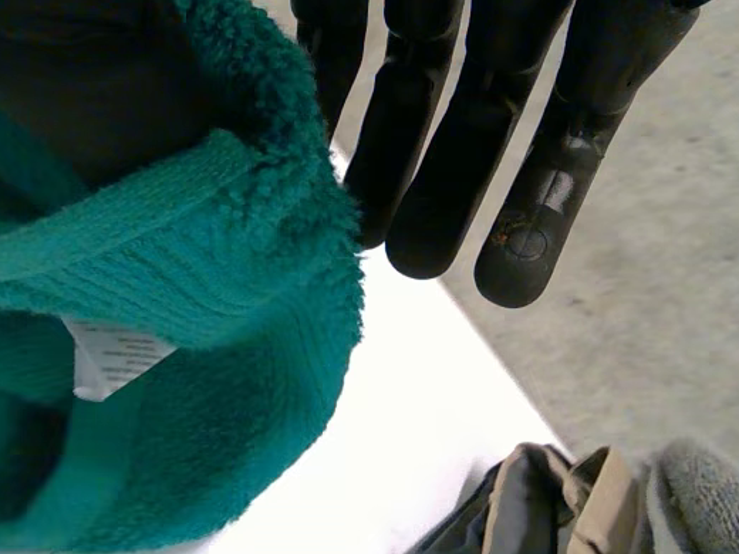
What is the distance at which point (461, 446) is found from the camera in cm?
42.9

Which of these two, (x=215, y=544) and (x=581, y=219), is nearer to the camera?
(x=215, y=544)

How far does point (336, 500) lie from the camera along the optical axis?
11.20 inches

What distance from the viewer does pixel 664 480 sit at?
319mm

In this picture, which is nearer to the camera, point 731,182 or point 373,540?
point 373,540

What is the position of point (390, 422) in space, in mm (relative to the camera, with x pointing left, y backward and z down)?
(-13, -370, 96)

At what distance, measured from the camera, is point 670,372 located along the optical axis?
0.597 m

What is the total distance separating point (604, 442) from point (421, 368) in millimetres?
299

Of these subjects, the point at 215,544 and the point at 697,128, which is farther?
the point at 697,128

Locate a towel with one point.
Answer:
[175,239]

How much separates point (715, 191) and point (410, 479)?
425 millimetres

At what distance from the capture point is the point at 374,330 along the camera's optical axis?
43.7 centimetres

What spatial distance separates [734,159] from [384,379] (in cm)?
40.7

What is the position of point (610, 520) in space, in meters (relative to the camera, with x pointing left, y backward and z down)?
(-0.123, -0.287, 0.124)

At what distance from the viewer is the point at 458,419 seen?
1.504 ft

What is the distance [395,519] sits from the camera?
31.2 centimetres

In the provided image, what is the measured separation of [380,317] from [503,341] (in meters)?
0.244

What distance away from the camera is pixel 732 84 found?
534mm
